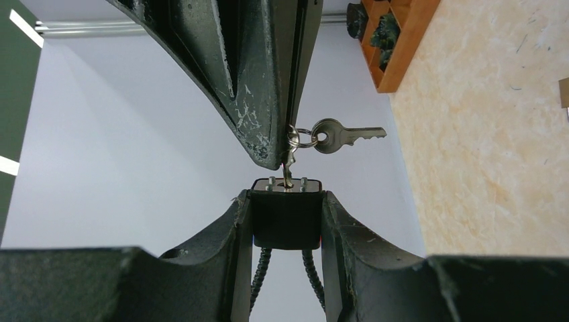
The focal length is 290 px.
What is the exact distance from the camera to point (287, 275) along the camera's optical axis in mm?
648

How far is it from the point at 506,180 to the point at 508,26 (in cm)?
20.9

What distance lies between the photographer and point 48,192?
67.5cm

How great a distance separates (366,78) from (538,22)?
476 mm

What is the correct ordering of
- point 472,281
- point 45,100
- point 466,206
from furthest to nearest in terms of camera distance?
1. point 45,100
2. point 466,206
3. point 472,281

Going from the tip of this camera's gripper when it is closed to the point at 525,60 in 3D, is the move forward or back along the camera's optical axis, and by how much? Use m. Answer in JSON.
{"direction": "forward", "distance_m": 0.214}

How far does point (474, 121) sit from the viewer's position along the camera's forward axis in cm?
46.2

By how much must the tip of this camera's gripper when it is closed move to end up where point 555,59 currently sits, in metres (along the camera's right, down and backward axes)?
(0.304, -0.135, -0.178)

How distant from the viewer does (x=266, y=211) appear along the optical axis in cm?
13.1

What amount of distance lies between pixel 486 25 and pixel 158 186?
0.71 m

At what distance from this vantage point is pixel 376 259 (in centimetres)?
6.5

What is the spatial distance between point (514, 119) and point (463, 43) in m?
0.16

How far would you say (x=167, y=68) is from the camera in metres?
0.79

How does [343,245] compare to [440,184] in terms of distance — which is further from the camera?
[440,184]

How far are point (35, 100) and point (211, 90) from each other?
899mm

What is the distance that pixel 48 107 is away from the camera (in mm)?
745

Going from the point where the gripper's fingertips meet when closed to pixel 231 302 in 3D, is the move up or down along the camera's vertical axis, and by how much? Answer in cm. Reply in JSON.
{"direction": "down", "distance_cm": 1.8}

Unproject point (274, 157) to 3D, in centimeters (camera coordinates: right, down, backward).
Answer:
(-0.6, -0.1, -12.5)

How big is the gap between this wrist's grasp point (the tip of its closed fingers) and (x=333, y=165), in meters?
0.59

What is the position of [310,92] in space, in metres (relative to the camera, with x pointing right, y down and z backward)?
(0.057, -0.186, -0.790)

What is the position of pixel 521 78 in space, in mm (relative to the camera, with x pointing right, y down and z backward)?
(301, -108, -372)

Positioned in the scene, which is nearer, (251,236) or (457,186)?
(251,236)

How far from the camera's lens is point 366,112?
0.78 metres

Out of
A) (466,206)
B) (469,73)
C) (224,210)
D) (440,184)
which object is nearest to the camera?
(469,73)

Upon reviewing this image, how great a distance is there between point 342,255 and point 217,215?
63.1cm

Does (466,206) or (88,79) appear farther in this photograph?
(88,79)

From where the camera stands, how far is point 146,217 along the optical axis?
67.0 centimetres
